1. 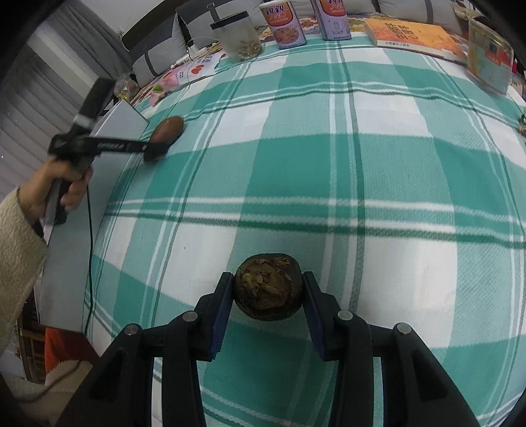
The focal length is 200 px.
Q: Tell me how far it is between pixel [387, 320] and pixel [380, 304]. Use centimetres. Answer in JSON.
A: {"answer_cm": 1.3}
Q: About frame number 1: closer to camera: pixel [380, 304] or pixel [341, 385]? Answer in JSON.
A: {"answer": "pixel [341, 385]"}
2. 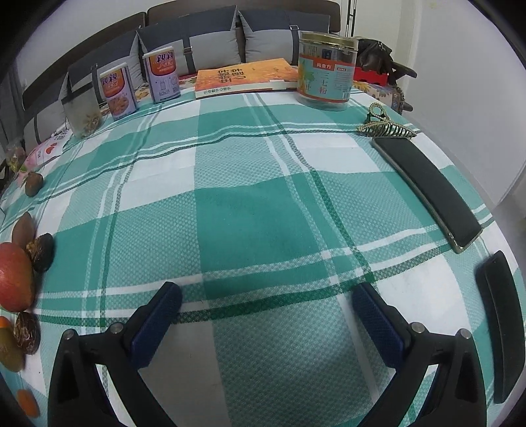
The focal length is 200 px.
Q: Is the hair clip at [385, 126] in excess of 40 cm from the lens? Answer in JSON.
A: {"answer": false}
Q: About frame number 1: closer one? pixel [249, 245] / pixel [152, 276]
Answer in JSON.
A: {"answer": "pixel [249, 245]"}
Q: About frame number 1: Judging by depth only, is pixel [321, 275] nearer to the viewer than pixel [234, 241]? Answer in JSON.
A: {"answer": true}
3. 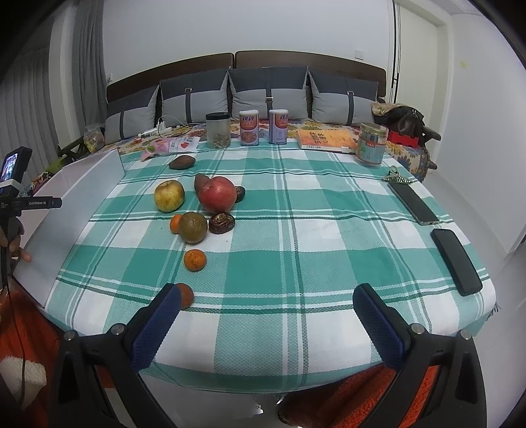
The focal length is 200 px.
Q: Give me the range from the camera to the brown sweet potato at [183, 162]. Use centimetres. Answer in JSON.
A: {"answer_cm": 50.7}
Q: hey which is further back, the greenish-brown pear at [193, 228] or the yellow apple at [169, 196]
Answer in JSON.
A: {"answer": "yellow apple"}
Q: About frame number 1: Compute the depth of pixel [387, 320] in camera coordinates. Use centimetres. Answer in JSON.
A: {"answer_cm": 10.3}
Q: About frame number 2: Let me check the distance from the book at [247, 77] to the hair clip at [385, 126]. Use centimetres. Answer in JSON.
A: {"answer_cm": 26.3}
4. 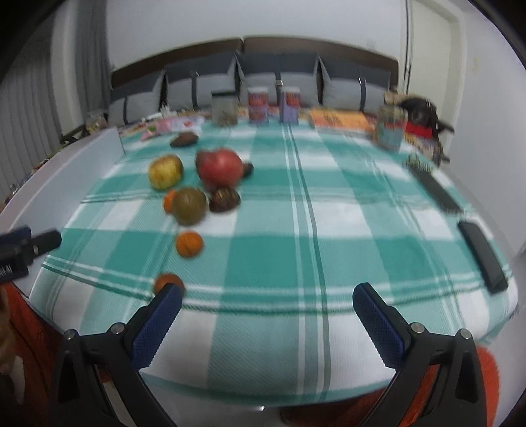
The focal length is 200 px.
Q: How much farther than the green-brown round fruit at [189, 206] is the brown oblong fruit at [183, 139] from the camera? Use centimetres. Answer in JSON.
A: {"answer_cm": 21.5}
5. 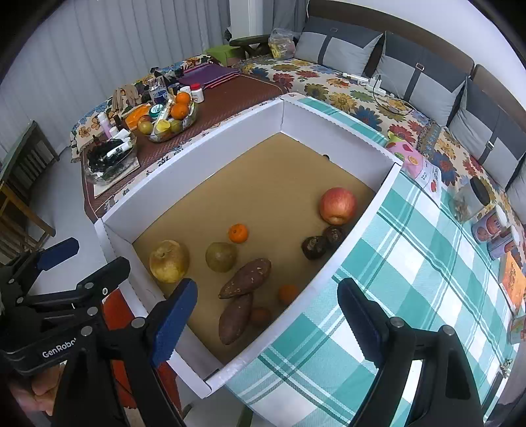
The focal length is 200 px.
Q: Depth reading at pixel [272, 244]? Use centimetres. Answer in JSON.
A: {"answer_cm": 34.3}
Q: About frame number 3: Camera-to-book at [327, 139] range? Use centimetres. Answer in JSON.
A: {"answer_cm": 64.1}
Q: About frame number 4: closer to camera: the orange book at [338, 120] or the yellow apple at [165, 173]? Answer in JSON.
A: {"answer": "yellow apple"}
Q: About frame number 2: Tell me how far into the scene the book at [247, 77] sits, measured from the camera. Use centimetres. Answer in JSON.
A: {"answer_cm": 30.7}
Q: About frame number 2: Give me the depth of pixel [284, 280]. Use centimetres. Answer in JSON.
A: {"answer_cm": 11.3}
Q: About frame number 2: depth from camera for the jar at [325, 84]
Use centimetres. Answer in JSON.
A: {"answer_cm": 23.2}
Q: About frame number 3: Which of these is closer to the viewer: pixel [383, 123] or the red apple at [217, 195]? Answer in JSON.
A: {"answer": "red apple at [217, 195]"}
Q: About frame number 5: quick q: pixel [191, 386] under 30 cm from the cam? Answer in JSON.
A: {"answer": true}
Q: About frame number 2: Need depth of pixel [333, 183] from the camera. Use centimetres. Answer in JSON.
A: {"answer_cm": 15.9}
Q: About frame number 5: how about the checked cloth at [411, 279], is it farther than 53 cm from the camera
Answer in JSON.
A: {"answer": false}
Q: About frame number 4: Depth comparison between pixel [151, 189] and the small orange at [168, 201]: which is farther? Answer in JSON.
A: {"answer": "pixel [151, 189]"}
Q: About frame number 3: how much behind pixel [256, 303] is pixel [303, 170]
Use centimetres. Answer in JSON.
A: {"answer_cm": 26.9}
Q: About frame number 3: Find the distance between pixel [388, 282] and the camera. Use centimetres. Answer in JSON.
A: {"answer_cm": 24.6}
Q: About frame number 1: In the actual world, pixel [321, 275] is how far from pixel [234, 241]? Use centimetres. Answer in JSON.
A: {"answer_cm": 7.6}
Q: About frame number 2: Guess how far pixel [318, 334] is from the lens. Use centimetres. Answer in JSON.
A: {"answer_cm": 9.4}
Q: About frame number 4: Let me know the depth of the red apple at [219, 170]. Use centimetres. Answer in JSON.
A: {"answer_cm": 27.0}
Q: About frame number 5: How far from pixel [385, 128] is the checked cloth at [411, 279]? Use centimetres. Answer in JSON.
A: {"answer_cm": 68.1}
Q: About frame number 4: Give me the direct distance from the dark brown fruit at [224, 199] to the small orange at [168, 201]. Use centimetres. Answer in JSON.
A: {"answer_cm": 8.2}
